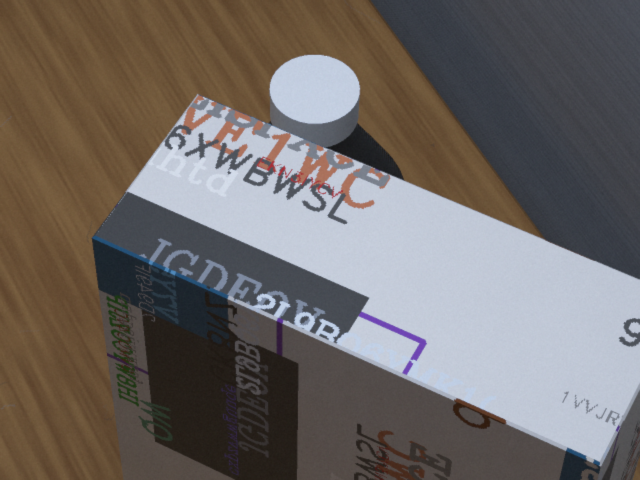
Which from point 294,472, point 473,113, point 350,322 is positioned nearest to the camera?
point 350,322

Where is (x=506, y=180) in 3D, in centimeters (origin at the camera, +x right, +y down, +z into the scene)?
(9.0, -2.9, 96.1)

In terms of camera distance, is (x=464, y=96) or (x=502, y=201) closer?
(x=502, y=201)

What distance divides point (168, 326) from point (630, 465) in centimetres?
15.6

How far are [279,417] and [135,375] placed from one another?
56mm

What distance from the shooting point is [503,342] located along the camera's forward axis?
0.57m

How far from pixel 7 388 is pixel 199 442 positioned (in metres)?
0.18

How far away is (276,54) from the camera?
925 mm

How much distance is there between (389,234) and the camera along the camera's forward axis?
1.954ft

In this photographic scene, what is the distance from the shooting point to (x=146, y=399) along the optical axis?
25.85 inches

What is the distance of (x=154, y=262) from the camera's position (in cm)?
58.8

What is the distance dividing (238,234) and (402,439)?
7.8 centimetres

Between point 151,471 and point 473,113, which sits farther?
point 473,113

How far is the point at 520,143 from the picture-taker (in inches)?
36.59

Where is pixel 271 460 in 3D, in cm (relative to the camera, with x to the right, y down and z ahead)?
(-1.6, 7.2, 64.6)

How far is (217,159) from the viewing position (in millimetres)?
611

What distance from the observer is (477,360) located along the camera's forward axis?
570 millimetres

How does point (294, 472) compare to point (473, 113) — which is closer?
point (294, 472)

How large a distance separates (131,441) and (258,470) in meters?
0.06

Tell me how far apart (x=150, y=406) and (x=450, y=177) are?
0.873ft

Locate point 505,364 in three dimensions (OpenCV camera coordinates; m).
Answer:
(0.053, 0.036, 0.569)

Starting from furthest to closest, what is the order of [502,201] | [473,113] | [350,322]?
[473,113] → [502,201] → [350,322]

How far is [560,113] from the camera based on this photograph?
877 mm
